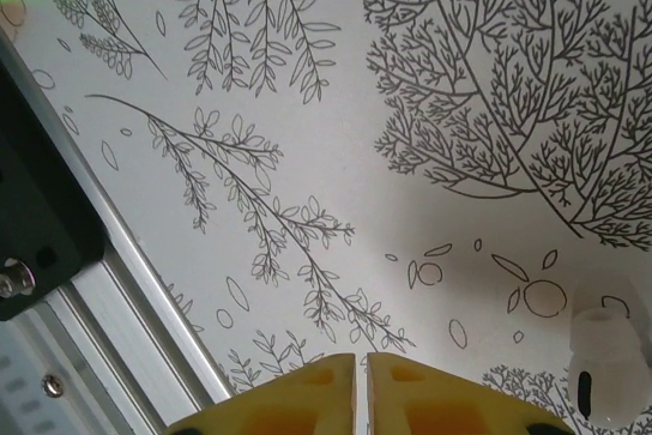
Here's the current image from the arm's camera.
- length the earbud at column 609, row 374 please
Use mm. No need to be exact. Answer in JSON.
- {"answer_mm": 26}
